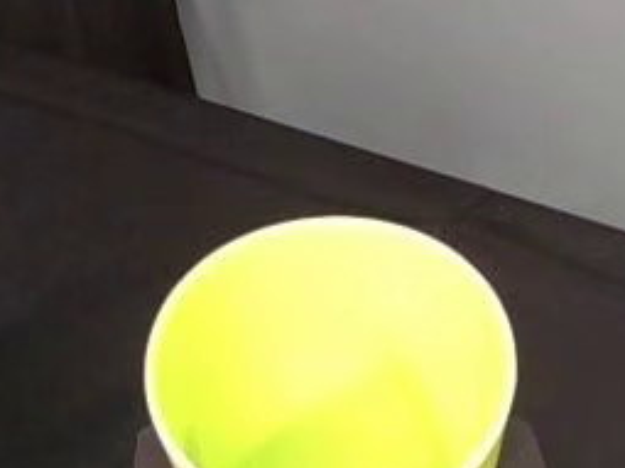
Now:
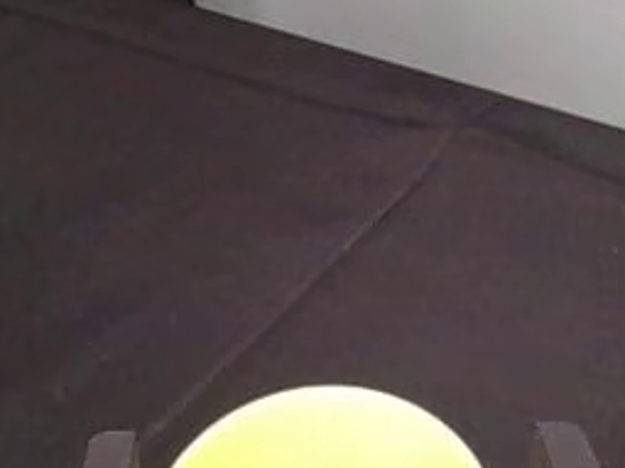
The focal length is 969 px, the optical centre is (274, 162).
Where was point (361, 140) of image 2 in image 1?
hidden
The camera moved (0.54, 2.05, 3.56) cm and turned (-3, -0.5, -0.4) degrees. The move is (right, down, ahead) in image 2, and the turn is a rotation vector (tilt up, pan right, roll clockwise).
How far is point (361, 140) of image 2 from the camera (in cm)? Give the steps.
In image 1: hidden, so can't triangulate
Depth ≈ 45.1 cm
